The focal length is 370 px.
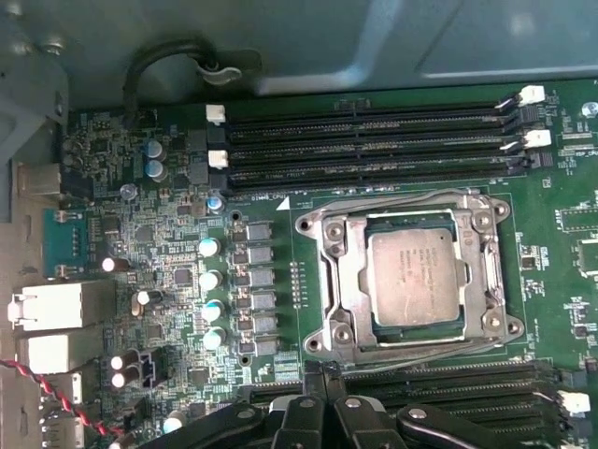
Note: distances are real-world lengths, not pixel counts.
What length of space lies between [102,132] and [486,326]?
0.661 ft

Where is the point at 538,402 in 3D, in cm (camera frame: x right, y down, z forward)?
(10.8, 7.8, 16.5)

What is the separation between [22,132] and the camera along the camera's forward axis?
12.2cm

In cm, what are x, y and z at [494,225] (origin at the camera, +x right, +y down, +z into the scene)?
(9.1, -0.1, 17.1)

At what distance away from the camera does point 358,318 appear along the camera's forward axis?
0.539 feet

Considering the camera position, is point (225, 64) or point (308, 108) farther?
point (308, 108)

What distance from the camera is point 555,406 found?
6.26 inches

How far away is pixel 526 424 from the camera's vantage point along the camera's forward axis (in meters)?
0.16

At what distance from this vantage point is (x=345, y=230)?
0.17 m

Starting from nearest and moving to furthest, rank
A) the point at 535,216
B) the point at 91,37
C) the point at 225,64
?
the point at 91,37, the point at 225,64, the point at 535,216

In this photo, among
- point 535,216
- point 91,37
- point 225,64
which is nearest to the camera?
point 91,37

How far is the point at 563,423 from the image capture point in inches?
6.11

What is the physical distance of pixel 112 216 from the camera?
173 mm

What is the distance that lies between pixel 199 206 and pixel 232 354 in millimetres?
70

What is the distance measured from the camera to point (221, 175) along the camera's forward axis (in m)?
0.16

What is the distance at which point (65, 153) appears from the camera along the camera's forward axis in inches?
6.72

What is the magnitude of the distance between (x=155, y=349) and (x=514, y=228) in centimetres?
17.6

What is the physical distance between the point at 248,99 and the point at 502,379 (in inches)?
6.97

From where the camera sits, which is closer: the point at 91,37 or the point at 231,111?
the point at 91,37

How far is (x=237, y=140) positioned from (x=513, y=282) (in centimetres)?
14.7

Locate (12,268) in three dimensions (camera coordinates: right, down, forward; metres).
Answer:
(-0.112, 0.016, 0.142)

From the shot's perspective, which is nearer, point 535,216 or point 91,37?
point 91,37

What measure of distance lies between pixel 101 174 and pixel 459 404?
0.647 feet
